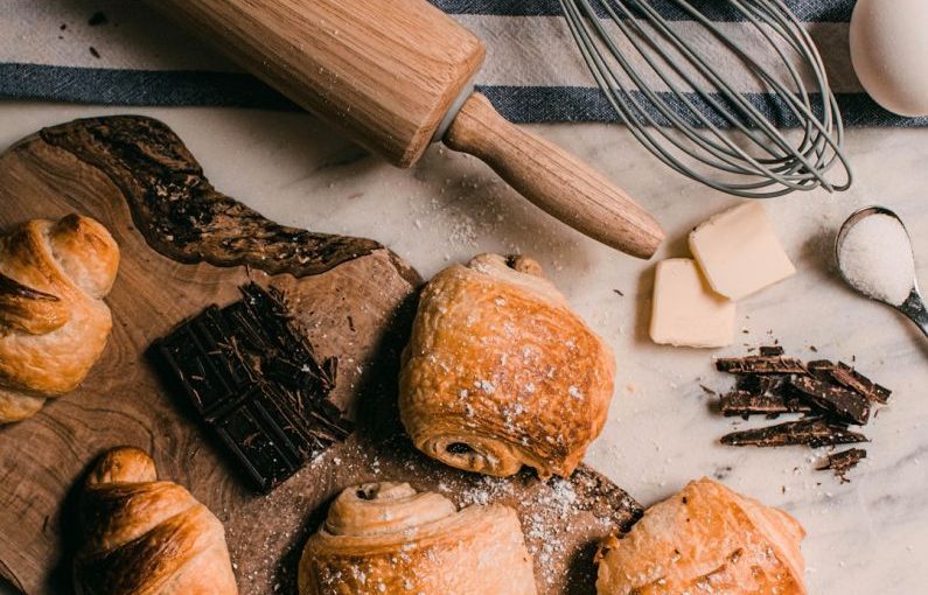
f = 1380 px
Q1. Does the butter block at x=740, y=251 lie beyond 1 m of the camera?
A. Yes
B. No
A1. B

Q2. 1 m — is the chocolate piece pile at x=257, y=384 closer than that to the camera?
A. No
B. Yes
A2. B

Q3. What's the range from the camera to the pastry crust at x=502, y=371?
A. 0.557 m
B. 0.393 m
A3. A

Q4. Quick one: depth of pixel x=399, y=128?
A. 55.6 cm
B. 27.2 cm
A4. A

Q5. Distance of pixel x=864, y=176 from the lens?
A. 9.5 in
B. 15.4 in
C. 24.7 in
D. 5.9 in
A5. C

